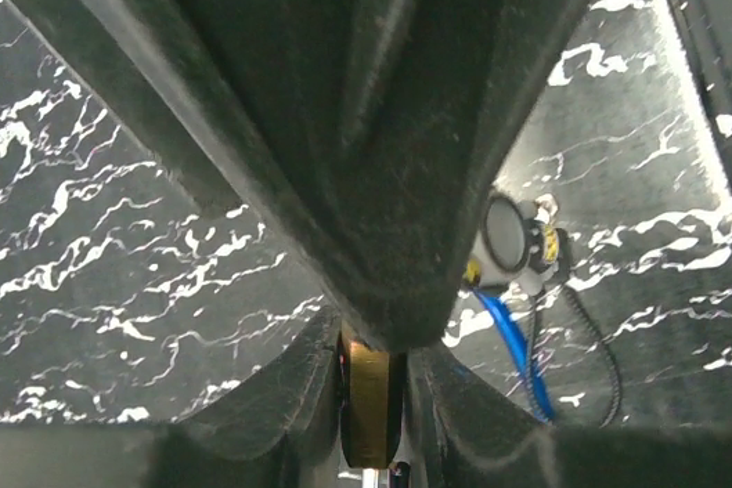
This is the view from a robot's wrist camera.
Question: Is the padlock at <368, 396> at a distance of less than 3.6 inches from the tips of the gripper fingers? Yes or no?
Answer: yes

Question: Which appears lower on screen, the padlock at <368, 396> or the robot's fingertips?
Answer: the padlock at <368, 396>

